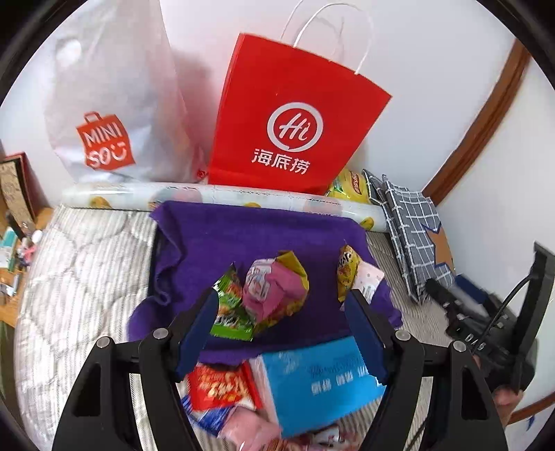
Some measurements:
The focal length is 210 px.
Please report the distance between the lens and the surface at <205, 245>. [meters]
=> about 0.285 m
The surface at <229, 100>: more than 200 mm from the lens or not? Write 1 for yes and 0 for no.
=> 1
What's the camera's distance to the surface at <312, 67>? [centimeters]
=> about 21.2 cm
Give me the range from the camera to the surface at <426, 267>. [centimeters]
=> about 39.7 cm
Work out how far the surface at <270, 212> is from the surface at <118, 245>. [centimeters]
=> about 23.7 cm
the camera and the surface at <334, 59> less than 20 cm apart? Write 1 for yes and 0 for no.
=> 0
